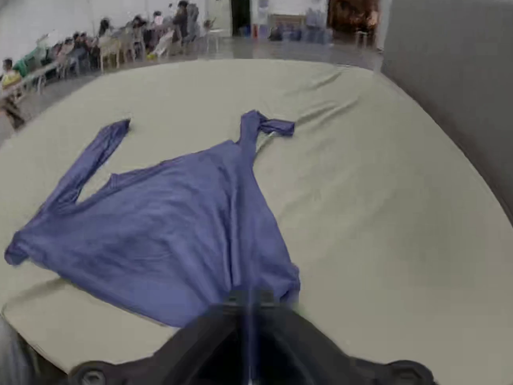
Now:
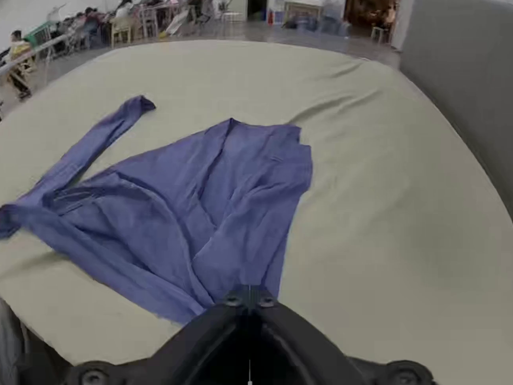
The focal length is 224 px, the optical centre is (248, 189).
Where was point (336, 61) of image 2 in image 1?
[317, 71]
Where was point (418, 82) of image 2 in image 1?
[401, 83]
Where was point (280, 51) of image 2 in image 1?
[263, 66]
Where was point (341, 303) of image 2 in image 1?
[329, 307]
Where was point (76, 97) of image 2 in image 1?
[68, 124]
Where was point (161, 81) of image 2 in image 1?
[148, 105]
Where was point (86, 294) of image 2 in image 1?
[86, 313]
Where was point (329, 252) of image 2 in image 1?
[315, 259]
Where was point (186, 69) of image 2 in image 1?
[172, 91]
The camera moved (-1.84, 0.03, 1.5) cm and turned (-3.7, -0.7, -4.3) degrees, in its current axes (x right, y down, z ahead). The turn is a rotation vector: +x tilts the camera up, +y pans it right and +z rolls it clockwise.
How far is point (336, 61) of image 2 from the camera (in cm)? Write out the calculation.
Match in image 1: (317, 71)
Lens distortion: too large to triangulate
Depth by eye ≈ 90.2 cm
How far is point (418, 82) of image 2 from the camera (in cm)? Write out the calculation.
Match in image 1: (401, 83)
Lens distortion: too large to triangulate
Depth by eye ≈ 77.4 cm
